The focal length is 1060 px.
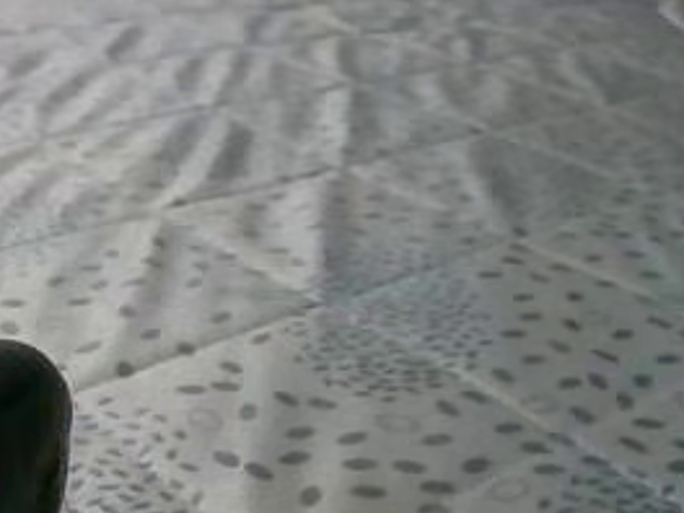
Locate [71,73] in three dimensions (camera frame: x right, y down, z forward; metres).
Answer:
(-0.150, -0.101, 0.596)

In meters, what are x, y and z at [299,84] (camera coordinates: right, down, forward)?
(-0.024, -0.096, 0.606)

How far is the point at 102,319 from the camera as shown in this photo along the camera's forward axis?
1.133 ft

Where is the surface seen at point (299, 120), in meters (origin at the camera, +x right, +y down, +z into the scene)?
(-0.022, -0.069, 0.548)

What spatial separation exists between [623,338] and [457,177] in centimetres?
15.2

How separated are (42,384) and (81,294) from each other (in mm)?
274

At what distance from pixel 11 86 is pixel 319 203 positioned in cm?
21.9

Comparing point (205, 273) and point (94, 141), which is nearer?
point (205, 273)

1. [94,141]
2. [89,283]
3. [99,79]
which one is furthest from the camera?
[99,79]

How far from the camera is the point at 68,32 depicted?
2.230 feet

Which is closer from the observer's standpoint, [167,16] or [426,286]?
[426,286]

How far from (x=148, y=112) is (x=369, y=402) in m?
0.281

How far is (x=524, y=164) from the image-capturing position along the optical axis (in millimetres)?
509

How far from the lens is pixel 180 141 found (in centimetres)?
50.8

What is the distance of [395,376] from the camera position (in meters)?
0.323

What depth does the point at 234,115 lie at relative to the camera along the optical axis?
0.546m

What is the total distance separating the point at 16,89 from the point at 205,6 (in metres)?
0.233

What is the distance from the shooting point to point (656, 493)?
0.279 metres

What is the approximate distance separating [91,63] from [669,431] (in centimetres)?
42.6

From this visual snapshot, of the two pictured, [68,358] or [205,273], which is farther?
[205,273]

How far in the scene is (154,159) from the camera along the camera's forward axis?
485 mm

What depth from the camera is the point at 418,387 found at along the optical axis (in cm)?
31.9

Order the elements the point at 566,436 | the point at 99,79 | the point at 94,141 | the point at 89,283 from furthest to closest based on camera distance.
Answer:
the point at 99,79
the point at 94,141
the point at 89,283
the point at 566,436
